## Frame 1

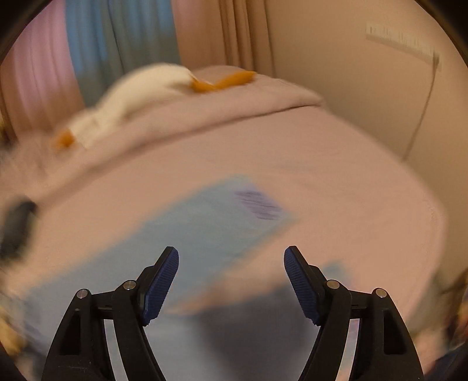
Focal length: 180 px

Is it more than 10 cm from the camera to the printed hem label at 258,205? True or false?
true

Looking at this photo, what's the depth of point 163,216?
approximately 30.5 cm

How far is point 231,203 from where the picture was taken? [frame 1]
approximately 30.5 cm

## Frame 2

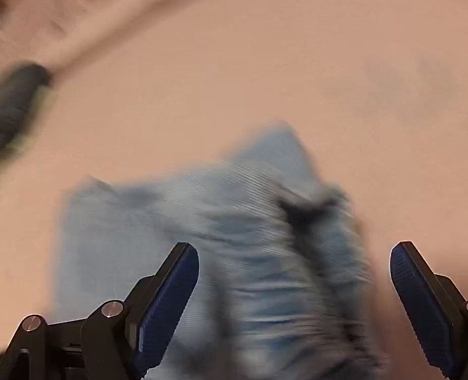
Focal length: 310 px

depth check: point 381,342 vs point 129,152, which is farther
point 129,152

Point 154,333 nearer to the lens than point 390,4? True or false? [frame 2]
true

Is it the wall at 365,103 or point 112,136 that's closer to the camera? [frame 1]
point 112,136

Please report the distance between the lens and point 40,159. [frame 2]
approximately 42.5 cm

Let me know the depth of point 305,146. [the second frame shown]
approximately 20.5 cm

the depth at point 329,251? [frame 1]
approximately 22.4 cm

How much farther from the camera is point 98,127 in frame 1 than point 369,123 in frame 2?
29.7 cm

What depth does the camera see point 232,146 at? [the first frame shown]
approximately 42.5 cm

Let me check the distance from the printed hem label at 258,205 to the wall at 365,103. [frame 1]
approximately 89.7 cm

